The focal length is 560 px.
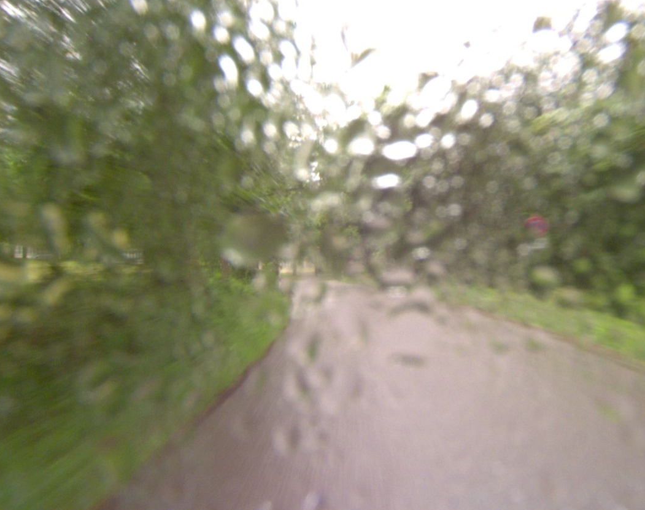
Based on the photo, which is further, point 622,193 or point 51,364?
point 622,193

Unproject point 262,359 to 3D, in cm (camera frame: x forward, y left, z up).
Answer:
(1033, 106, -193)

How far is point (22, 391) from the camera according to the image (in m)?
6.71

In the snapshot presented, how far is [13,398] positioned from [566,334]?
9.99 metres

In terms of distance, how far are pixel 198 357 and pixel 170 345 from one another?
0.60m

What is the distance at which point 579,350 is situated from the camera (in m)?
10.3

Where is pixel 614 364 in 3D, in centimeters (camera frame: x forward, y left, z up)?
(893, -490, -183)

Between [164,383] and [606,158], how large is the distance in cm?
1503

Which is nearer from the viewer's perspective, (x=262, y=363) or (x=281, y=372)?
(x=281, y=372)

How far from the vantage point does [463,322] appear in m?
14.8

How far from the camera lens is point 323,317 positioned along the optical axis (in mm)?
17170

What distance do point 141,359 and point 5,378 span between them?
7.76 ft

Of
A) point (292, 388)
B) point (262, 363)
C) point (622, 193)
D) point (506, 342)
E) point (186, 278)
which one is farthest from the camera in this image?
point (622, 193)

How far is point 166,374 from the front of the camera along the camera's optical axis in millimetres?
9267

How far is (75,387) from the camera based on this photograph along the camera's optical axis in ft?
24.6

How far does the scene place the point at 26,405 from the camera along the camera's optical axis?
6.56 meters

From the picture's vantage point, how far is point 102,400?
7.43 metres

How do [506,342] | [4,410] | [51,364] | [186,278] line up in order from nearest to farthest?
[4,410] → [51,364] → [506,342] → [186,278]

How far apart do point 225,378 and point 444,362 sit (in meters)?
3.62

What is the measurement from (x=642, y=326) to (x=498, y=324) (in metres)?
3.48

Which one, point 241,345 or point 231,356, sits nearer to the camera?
point 231,356

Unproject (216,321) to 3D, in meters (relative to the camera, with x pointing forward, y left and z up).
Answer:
(13.82, 2.53, -1.64)

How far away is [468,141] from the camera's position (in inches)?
1253
